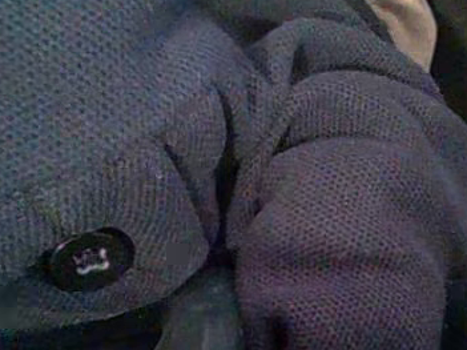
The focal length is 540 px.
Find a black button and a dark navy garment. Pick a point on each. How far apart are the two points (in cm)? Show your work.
Black button: at (88, 258), depth ~ 7.2 cm
Dark navy garment: at (347, 298), depth ~ 7.4 cm
Offset across the image ~ 3.5 cm
Depth offset = 7.4 - 7.2 = 0.2 cm
Total distance = sqrt(offset across the image**2 + depth offset**2) = sqrt(3.5**2 + 0.2**2) = 3.5 cm
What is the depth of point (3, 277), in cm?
6.5
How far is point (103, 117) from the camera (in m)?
0.07
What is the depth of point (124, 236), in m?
0.07
